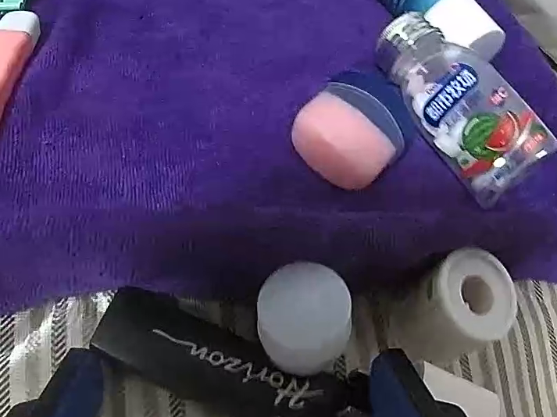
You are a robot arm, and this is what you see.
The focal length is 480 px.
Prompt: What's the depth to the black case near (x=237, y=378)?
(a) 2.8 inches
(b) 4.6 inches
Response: (b) 4.6 inches

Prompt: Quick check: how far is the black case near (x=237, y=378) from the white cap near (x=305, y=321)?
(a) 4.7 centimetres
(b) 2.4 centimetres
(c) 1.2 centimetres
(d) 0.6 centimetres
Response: (b) 2.4 centimetres

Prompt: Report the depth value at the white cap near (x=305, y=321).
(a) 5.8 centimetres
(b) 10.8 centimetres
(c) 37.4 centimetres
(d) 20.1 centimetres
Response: (b) 10.8 centimetres

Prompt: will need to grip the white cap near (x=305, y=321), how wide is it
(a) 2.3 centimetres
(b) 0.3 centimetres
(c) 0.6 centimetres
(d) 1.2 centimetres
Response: (a) 2.3 centimetres

